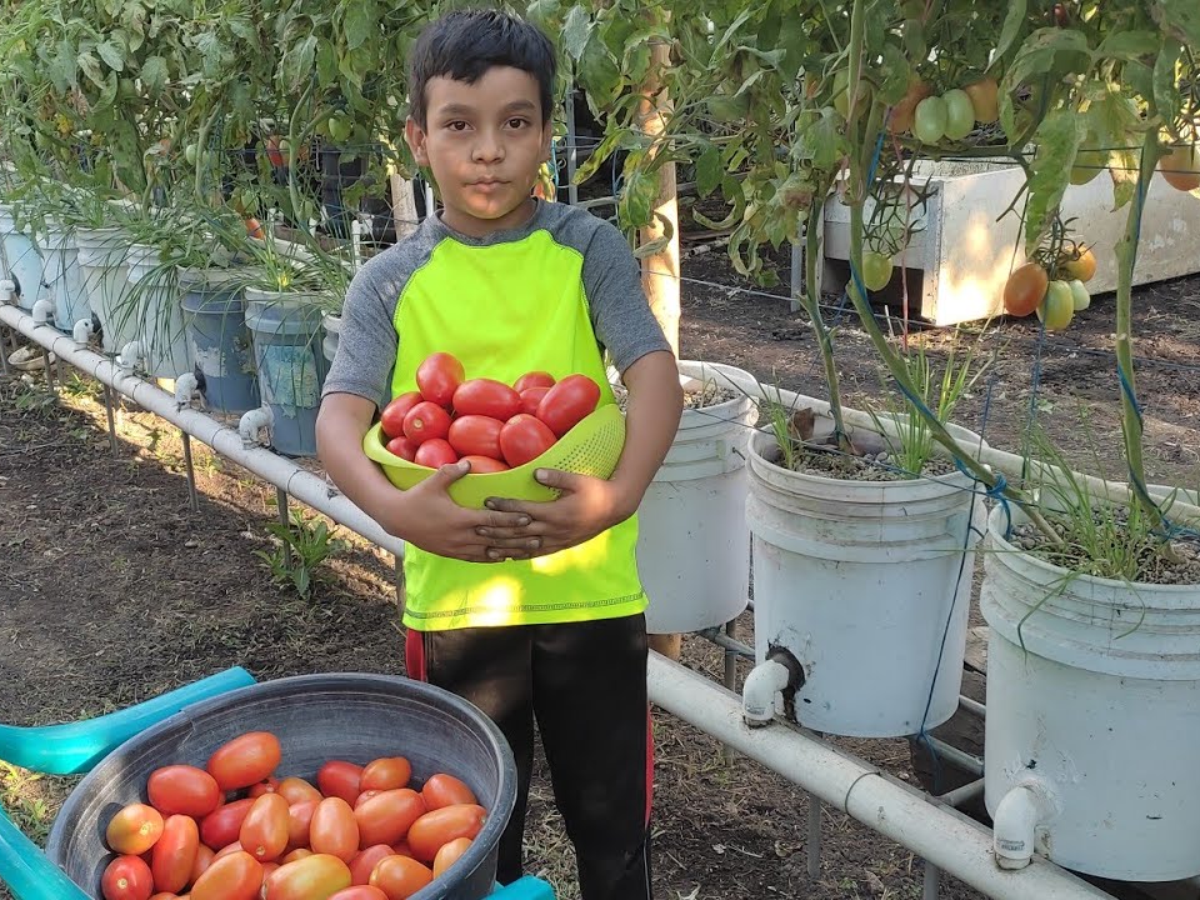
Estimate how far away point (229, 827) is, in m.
1.252
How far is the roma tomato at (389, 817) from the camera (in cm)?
122.7
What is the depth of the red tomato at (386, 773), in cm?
129.9
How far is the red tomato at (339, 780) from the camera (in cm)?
133.0
